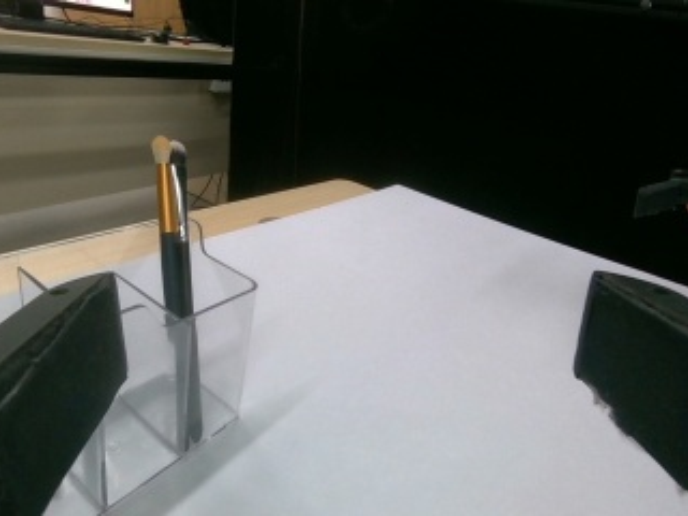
<question>Which is closer: the organizer @ <149, 381>, the surface at <99, 355>?</question>
<answer>surface at <99, 355></answer>
<question>please estimate depth for the surface at <188, 409>
Report lengths in cm. Leave out the unit.</question>
<answer>21.1</answer>
<question>How far does the camera sit from the surface at <287, 228>? Report lengths in cm. Leave out the unit.</question>
<answer>50.6</answer>
<question>Can you tell me which is farther away, the surface at <24, 97> or the surface at <551, 426>?</question>
<answer>surface at <24, 97></answer>
<question>Depth check: is the surface at <201, 69> in front of the surface at <115, 198> from the camera's point of view? Reply YES or NO.</question>
<answer>YES.</answer>
<question>how far apart the surface at <115, 198> and the organizer @ <149, 381>
Report lengths in cm. Leave out the unit.</question>
<answer>183.7</answer>
